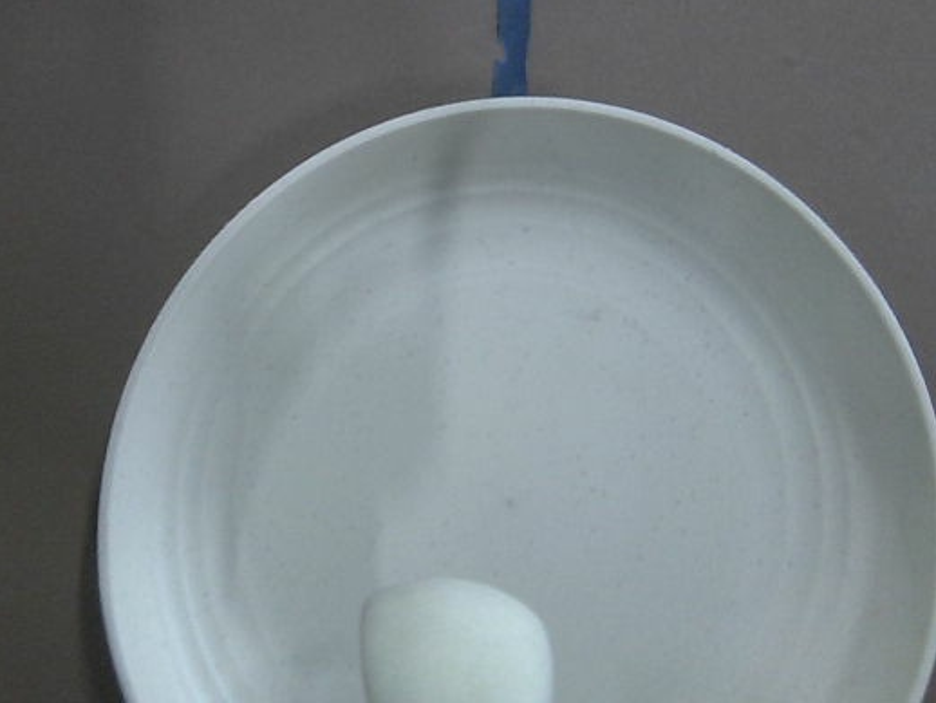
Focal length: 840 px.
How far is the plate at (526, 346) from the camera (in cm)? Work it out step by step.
Real size ≈ 19.6 cm
Opposite edges: (121, 400), (927, 400)
Size in pixels = 927 - 121 = 806 px
Depth = focal length · real size / size in pixels = 840 · 19.6 / 806 = 20.4 cm
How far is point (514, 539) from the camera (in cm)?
22.2
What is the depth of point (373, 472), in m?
0.222
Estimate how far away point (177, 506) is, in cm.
21.0
